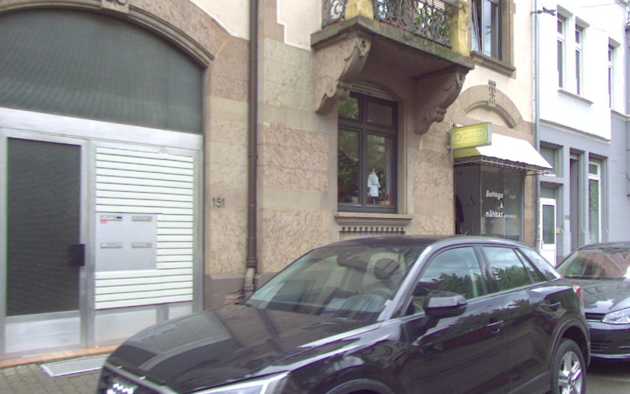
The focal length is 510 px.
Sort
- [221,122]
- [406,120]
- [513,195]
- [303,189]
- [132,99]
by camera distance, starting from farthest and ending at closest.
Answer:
[513,195] > [406,120] > [303,189] > [221,122] > [132,99]

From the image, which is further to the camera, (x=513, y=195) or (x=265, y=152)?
(x=513, y=195)

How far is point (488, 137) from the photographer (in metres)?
9.31

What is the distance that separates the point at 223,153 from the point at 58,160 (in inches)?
80.8

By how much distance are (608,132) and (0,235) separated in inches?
631

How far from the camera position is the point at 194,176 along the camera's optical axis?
694 centimetres

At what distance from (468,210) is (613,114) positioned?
611 centimetres

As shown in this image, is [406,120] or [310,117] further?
[406,120]

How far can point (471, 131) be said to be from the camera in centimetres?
957

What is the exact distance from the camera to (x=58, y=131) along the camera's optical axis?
5882mm

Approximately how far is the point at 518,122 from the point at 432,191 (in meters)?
3.96

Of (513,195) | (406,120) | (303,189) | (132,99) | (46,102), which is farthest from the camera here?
(513,195)

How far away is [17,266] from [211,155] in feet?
8.62

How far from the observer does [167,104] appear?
22.5 ft

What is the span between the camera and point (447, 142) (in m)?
9.91

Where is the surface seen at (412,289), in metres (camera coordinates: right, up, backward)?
(0.99, -0.91, -5.17)

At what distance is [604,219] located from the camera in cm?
1570

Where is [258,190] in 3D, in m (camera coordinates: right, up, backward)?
(-0.79, 0.08, -7.20)

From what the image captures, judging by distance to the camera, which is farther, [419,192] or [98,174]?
[419,192]

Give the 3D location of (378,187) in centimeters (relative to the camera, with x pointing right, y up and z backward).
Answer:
(114, 16, -920)

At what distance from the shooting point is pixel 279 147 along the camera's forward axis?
7.34 m

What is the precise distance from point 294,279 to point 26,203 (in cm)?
347

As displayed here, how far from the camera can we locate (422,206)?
9.35 m
